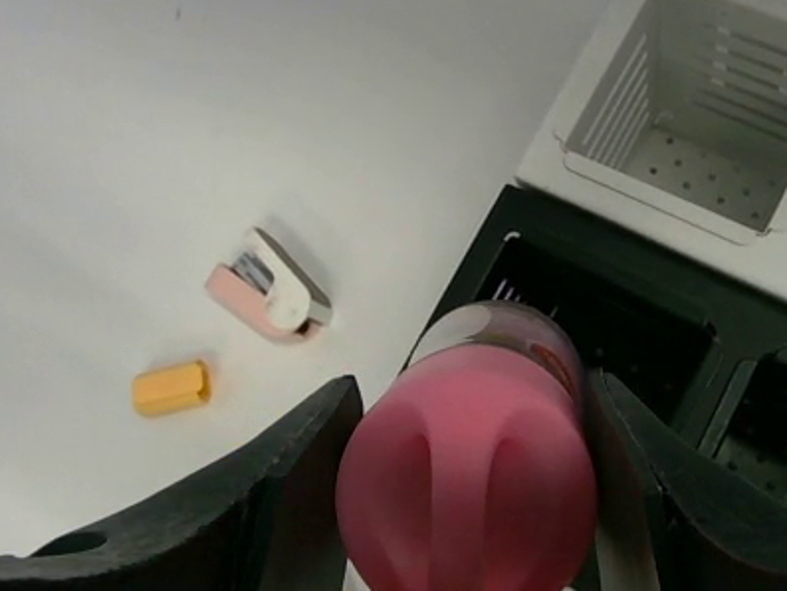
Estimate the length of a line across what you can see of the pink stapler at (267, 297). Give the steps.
Real span ≈ 4.0 cm
Edge pixels: (244, 321), (298, 267)
Span in the image = √((298 − 244)² + (321 − 267)²) = 76 px
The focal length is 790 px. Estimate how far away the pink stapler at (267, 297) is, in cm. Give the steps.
Depth = focal length × real span ÷ span in the image = 790 × 4.0 ÷ 76 = 41.6 cm
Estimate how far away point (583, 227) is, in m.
0.264
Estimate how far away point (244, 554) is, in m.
0.080
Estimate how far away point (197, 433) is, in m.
0.414
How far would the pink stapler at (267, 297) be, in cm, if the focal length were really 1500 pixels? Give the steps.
Depth = focal length × real span ÷ span in the image = 1500 × 4.0 ÷ 76 = 78.9 cm
